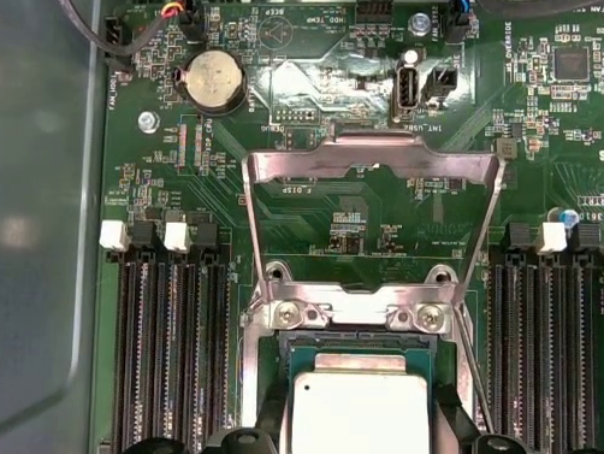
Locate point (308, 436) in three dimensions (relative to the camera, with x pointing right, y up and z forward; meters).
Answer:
(0.002, -0.065, 0.149)

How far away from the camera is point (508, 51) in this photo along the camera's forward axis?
0.529ft

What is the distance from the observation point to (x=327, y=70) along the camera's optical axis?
0.542 feet

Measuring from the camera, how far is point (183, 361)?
0.162 metres

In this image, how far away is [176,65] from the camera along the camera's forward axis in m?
0.169

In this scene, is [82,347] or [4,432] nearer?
[4,432]

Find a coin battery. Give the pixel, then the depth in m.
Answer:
[215,81], 0.162 m

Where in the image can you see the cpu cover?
(373, 155)

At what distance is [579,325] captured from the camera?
0.152 m

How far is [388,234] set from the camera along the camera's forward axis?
16.1cm

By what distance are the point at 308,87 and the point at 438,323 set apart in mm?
91

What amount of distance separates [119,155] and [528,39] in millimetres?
149

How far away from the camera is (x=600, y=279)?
148 millimetres

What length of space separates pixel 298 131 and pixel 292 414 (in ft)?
0.303

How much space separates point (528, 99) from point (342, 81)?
0.211ft

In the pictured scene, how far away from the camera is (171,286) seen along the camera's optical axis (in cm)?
16.2

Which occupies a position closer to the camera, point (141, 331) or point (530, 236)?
point (530, 236)

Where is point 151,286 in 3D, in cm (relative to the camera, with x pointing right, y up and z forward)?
(-5.1, -2.0, 16.2)
